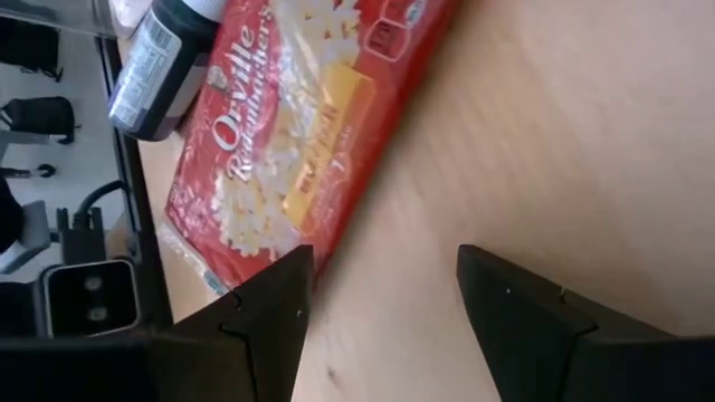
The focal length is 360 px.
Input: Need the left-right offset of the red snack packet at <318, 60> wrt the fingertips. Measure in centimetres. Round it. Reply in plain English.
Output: The lateral shift required before the jaws line up with the red snack packet at <318, 60> is 2 centimetres to the left.
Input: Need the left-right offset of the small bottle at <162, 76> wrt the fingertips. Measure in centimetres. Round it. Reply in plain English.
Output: The lateral shift required before the jaws line up with the small bottle at <162, 76> is 10 centimetres to the left.
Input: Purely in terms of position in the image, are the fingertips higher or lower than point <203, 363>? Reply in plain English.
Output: In the image, the fingertips appear higher than point <203, 363>.
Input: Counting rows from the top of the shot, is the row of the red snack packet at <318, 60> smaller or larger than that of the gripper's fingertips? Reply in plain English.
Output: The row number is smaller for the red snack packet at <318, 60>.
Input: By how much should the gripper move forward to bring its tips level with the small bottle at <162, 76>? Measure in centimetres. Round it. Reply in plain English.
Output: Depth-wise, along the approach, the small bottle at <162, 76> lies in front of the fingers by 9 centimetres.
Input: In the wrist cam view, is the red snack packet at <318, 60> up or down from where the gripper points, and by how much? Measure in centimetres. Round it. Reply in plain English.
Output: In the wrist view, the vertical jog that puts the tool tip in line with the red snack packet at <318, 60> is 6 centimetres up.
